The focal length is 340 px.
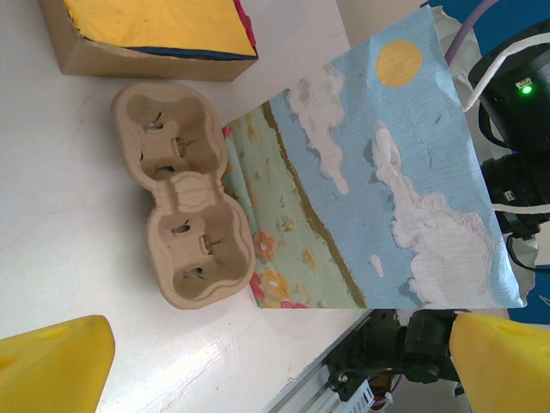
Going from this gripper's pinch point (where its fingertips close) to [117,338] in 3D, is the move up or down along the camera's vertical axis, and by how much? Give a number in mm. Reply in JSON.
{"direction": "down", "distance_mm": 82}

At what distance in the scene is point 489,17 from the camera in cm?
59.1

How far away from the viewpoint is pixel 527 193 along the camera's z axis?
23.8 centimetres

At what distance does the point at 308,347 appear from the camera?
1.480 ft

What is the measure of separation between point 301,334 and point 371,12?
0.666 m

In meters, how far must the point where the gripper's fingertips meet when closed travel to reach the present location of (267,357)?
0.341

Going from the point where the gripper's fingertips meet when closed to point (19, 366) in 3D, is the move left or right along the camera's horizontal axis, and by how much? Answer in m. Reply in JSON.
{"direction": "left", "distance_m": 0.052}

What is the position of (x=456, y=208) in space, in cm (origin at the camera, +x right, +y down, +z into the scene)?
(11.8, 0.2, 21.8)

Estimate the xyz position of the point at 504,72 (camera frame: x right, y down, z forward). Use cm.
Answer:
(13.5, -7.8, 19.7)

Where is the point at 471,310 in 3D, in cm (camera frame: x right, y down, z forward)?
(22.9, 12.2, 39.2)

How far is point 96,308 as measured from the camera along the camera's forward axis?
0.289 meters

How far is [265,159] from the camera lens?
12.56 inches

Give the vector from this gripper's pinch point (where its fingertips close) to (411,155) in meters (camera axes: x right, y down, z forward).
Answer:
(0.091, -0.070, 0.137)

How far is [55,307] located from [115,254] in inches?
2.44

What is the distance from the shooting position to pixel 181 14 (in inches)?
13.61

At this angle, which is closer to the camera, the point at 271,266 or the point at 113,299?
the point at 113,299

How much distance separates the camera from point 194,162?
0.360 metres

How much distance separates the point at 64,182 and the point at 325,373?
39.9 cm

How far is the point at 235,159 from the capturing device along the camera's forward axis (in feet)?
1.169

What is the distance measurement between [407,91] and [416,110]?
1.4 centimetres

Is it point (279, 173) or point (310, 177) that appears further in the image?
point (279, 173)

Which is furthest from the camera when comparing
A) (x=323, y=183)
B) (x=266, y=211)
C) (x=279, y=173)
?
(x=266, y=211)

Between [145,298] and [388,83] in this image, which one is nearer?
[388,83]

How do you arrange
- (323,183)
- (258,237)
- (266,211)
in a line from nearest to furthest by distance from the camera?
(323,183) < (266,211) < (258,237)

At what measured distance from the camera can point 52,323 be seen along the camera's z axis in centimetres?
26.6

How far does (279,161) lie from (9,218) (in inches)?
8.72

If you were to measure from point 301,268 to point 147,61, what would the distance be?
0.247 m
